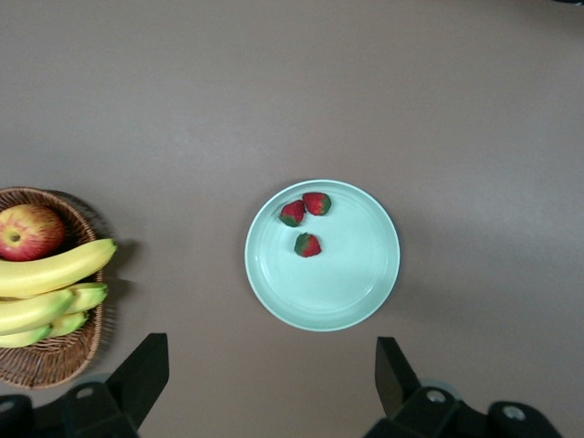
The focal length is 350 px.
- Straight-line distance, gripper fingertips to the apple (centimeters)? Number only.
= 40.9
